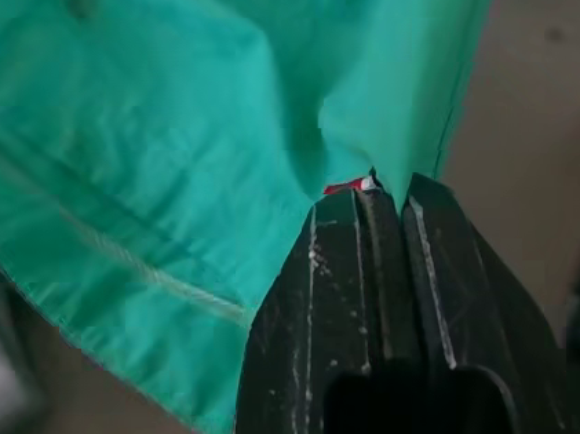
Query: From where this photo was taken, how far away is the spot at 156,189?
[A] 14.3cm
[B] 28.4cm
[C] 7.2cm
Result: [A] 14.3cm
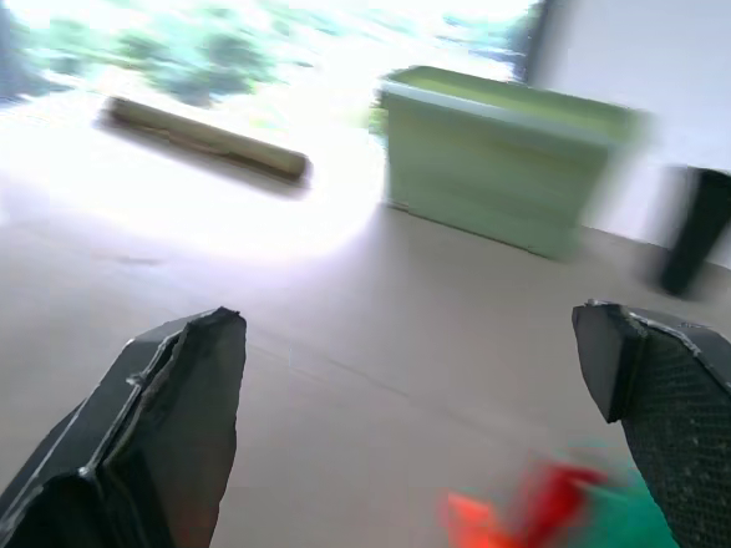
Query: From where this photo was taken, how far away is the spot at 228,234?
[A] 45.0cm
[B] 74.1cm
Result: [A] 45.0cm
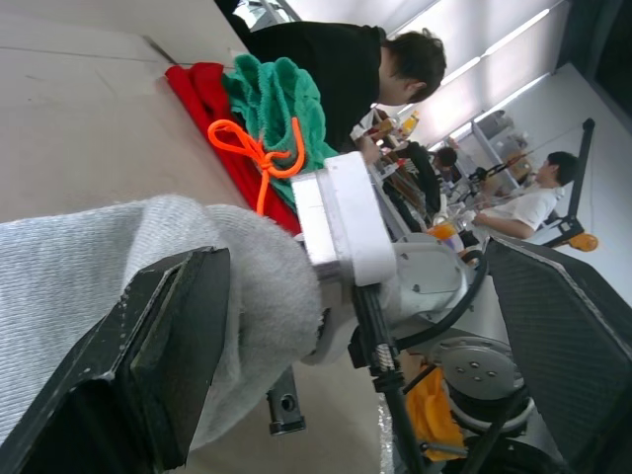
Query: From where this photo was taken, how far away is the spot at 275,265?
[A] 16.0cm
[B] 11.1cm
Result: [B] 11.1cm
